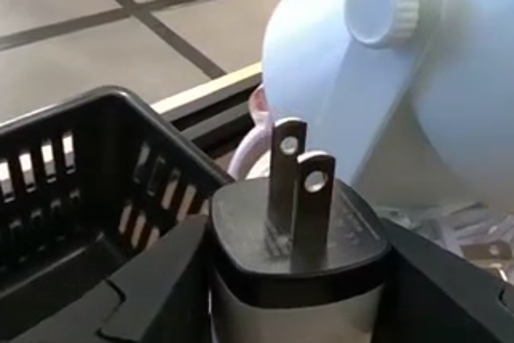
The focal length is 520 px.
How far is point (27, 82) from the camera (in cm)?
157.5
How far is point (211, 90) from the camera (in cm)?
22.0
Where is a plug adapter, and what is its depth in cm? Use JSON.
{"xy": [302, 244], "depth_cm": 8.9}
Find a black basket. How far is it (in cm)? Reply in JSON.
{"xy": [106, 168], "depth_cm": 17.6}
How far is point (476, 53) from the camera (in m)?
0.113
